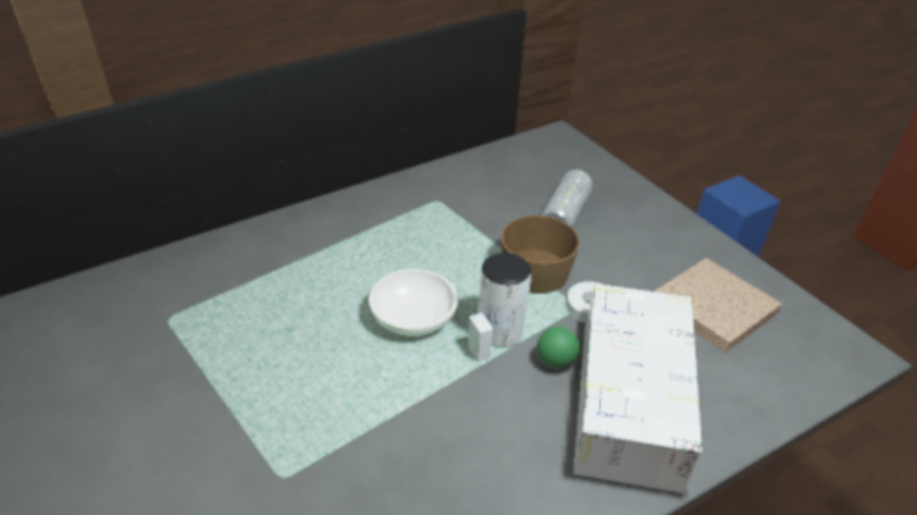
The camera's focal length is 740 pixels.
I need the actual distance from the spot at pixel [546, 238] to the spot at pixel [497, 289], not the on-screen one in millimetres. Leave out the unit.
243

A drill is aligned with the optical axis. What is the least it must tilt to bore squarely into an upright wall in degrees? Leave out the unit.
39

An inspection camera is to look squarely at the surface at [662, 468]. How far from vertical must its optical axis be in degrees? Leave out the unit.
90

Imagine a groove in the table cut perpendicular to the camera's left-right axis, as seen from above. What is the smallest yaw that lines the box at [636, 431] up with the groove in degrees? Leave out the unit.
9

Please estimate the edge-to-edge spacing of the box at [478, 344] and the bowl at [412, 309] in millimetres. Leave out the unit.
36

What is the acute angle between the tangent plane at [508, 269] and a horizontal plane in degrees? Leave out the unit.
0

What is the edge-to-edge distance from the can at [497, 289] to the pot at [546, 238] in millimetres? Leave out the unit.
54

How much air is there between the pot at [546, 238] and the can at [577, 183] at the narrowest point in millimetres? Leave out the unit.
40

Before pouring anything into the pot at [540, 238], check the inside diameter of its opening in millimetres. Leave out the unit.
111

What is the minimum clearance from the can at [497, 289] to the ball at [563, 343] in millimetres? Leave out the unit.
31

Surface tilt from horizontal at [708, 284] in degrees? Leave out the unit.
0

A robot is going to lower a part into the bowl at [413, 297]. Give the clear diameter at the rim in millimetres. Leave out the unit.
118

